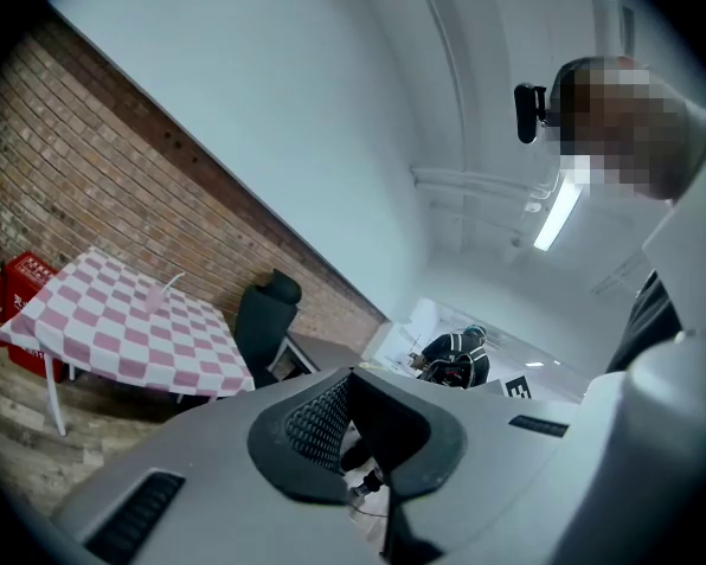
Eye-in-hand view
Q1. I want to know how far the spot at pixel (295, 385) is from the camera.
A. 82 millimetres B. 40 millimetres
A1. A

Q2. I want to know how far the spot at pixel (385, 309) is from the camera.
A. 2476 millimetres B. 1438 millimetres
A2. A

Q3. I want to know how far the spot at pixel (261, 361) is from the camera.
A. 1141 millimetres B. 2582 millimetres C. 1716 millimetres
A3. A

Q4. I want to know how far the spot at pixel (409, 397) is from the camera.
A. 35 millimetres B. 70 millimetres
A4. B

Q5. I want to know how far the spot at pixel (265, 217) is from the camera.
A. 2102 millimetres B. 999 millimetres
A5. B

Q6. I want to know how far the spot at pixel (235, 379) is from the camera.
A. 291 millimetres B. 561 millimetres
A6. B

